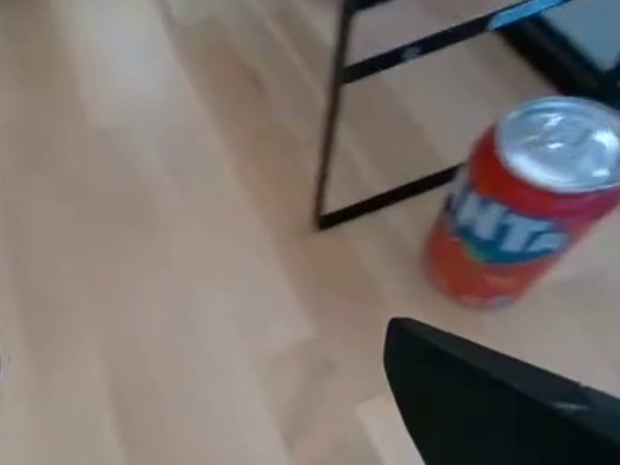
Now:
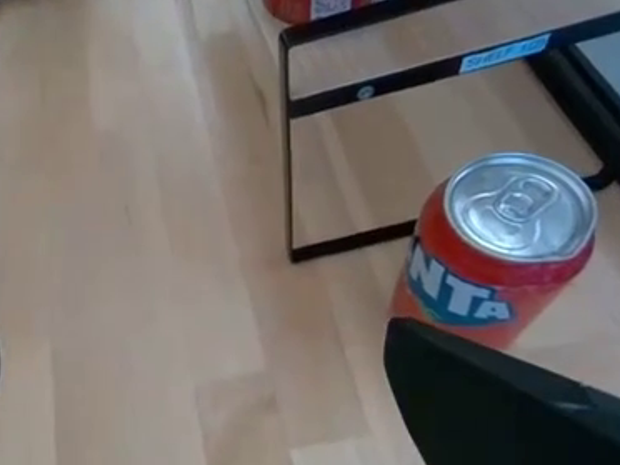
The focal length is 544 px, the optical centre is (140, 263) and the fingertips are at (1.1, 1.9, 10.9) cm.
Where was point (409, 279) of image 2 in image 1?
[455, 227]
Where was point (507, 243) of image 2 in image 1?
[562, 177]
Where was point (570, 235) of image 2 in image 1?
[616, 166]
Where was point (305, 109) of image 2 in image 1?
[358, 73]
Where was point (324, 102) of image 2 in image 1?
[374, 65]
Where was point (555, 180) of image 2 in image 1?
[593, 119]
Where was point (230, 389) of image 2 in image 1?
[285, 357]
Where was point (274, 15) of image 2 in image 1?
out of view
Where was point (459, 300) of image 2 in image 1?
[514, 237]
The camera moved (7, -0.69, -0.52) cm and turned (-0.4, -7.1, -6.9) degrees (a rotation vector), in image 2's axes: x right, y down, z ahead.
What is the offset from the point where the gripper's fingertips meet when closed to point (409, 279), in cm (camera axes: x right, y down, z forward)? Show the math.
Same point in image 1: (455, 227)
Lens distortion: small
Corrected for the turn = (455, 227) rotated by (0.4, 7.1, 6.9) degrees = (555, 266)
Parallax in x = 555 - 409 = 146 px
Pixels from centre = 555 - 140 = 415 px
Depth = (focal length · move right - pixels from centre · move ahead) / parallax = (544 · 7 - 415 · (-0.52)) / 146 = (3808 - (-215.8)) / 146 = 4023.8 / 146 = 27.6 cm
Right of the camera = (x - centre x) · depth / focal length = (409 - 140) · 27.6 / 544 = 13.6 cm
Down from the camera = (y - centre y) · depth / focal length = (279 - 263) · 27.6 / 544 = 0.8 cm
From the fingertips = (right, down, depth) - fingertips = (13.6, 0.8, 27.6) - (1.1, 1.9, 10.9) = (12.5, -1.1, 16.7) cm
If I closed now, would that point be between the fingertips? no
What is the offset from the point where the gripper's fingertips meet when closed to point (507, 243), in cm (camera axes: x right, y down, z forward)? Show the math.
Same point in image 1: (562, 177)
Lens distortion: small
Corrected for the turn = (562, 177) rotated by (0.4, 7.1, 6.9) degrees = (691, 225)
Parallax in x = 691 - 507 = 184 px
Pixels from centre = 691 - 140 = 551 px
Depth = (focal length · move right - pixels from centre · move ahead) / parallax = (544 · 7 - 551 · (-0.52)) / 184 = (3808 - (-286.52)) / 184 = 4094.52 / 184 = 22.3 cm
Right of the camera ≈ 15.2 cm
Down from the camera ≈ -0.8 cm
From the fingertips = (right, down, depth) - fingertips = (15.2, -0.8, 22.3) - (1.1, 1.9, 10.9) = (14.1, -2.7, 11.4) cm
If I closed now, would that point be between the fingertips? no
